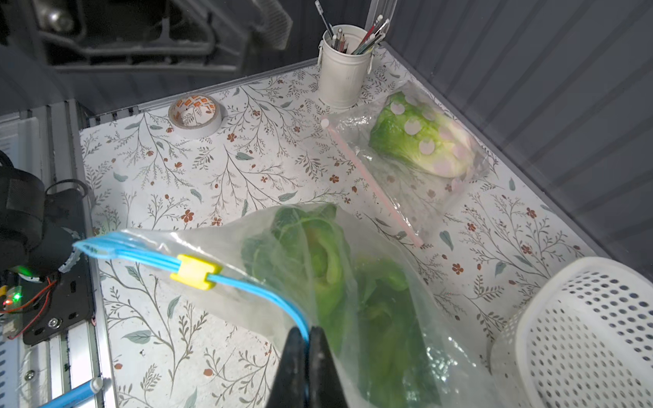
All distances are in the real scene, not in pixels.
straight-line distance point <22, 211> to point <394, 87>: 0.637 m
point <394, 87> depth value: 0.598 m
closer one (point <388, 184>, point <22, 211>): point <22, 211>
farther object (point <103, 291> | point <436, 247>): point <436, 247>
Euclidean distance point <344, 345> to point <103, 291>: 0.373 m
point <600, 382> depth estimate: 0.363 m
